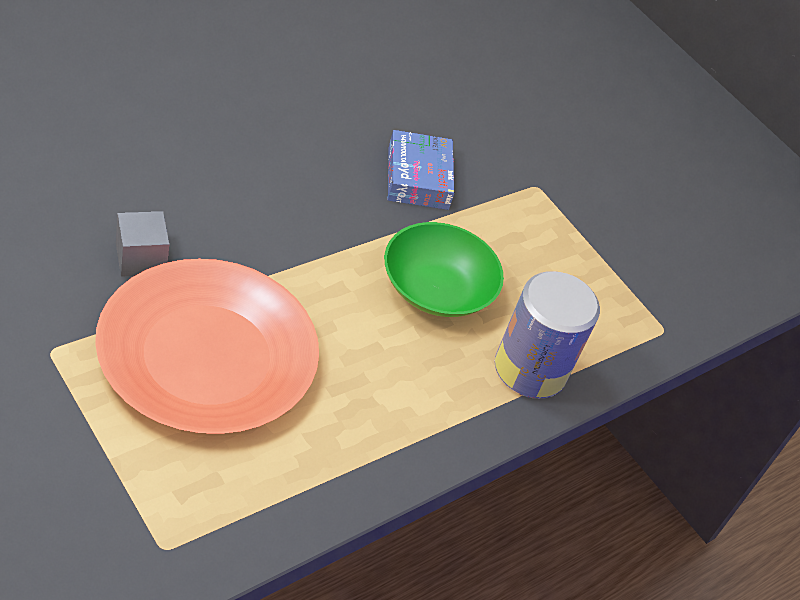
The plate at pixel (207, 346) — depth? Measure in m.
About 1.21 metres.
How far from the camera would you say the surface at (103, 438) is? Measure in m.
About 1.13 metres.
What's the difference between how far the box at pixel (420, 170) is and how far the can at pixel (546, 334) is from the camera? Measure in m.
About 0.21 metres.
